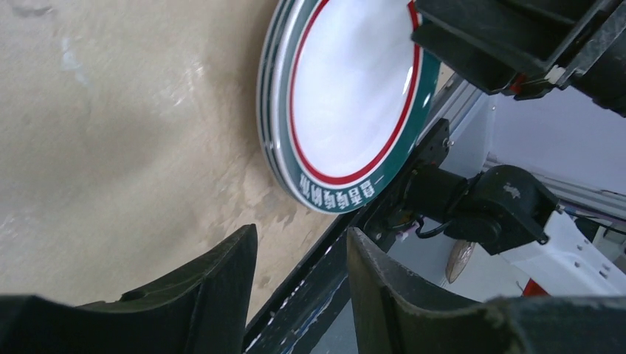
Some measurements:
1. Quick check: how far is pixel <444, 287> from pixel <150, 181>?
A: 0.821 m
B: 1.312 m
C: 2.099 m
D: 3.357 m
A
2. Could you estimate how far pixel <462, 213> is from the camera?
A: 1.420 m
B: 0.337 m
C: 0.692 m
B
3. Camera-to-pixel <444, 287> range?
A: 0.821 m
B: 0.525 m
A
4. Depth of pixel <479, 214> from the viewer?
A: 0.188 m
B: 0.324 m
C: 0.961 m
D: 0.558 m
B
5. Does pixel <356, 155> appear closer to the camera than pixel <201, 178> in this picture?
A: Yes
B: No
B
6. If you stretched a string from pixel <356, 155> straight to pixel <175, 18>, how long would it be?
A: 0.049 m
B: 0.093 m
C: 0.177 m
C
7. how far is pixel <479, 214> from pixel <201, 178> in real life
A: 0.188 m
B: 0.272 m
B
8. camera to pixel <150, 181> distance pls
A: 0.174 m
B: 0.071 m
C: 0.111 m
A
